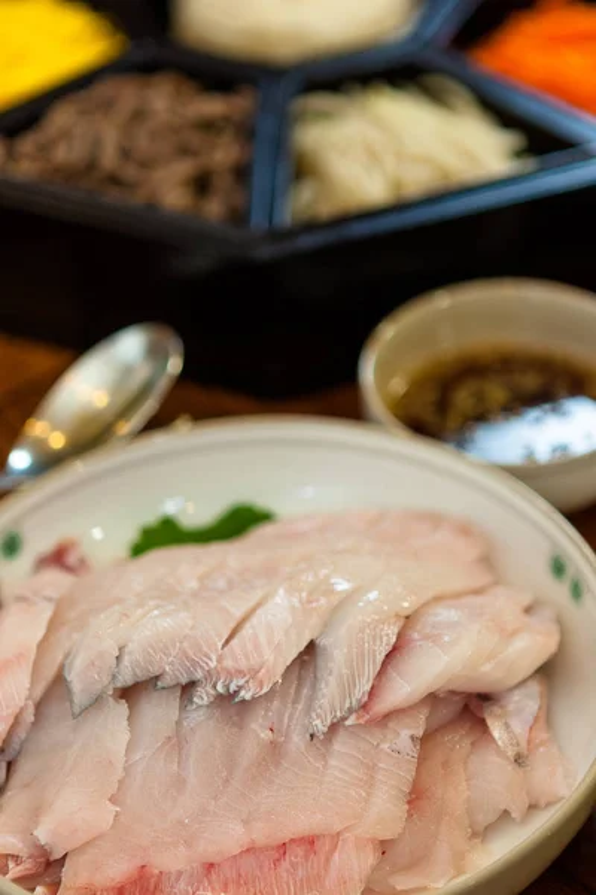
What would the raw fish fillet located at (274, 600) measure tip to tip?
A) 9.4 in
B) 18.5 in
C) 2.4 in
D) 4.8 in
D
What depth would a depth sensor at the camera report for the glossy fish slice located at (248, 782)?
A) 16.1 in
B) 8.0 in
A
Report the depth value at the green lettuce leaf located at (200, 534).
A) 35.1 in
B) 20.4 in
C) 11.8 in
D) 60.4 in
B
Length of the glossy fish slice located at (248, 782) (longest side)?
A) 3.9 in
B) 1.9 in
A
